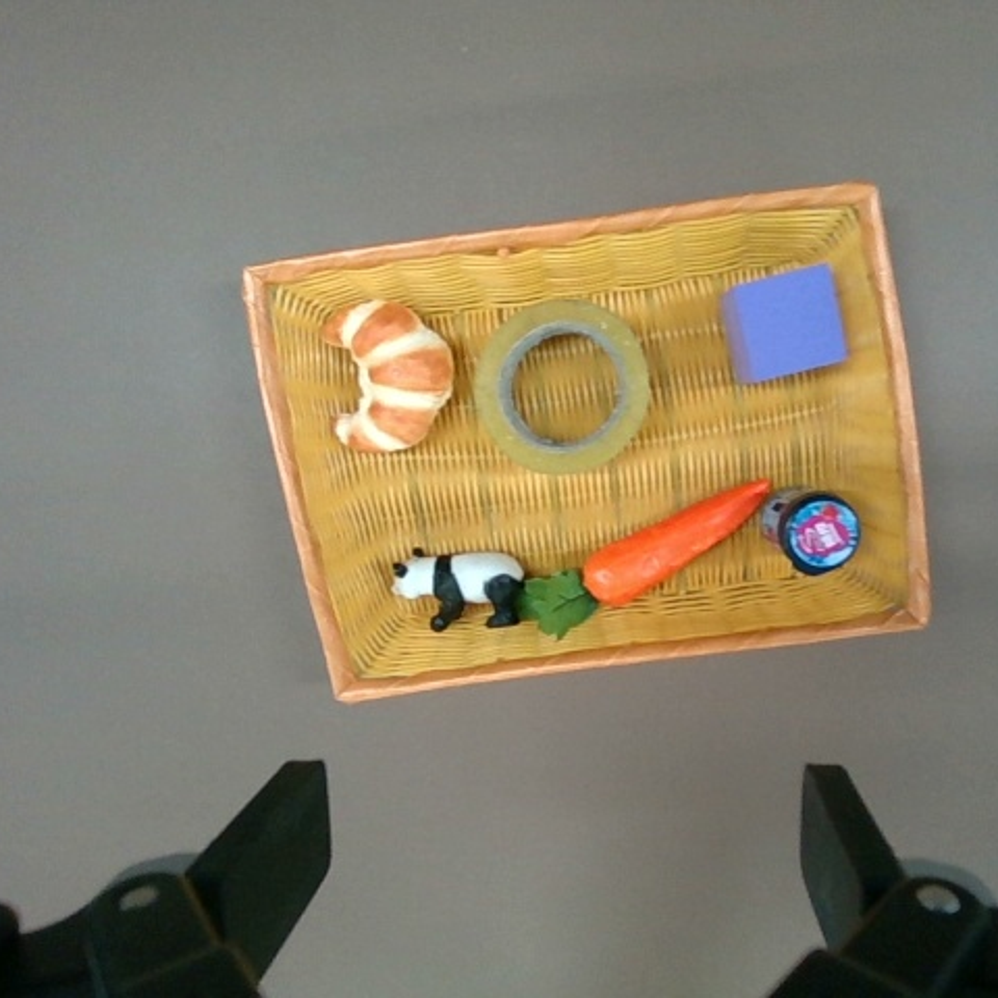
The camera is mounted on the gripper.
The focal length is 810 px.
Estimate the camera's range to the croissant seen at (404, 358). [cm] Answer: It's roughly 51.0 centimetres from the lens.
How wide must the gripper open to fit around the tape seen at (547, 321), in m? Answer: 0.111 metres wide.
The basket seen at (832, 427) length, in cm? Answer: close to 39.9 centimetres
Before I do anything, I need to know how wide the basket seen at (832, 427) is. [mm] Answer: Roughly 280 millimetres.
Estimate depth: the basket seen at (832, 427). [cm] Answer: 55.8 centimetres, roughly.
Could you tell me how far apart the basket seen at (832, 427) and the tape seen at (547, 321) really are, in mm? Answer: ~209 millimetres
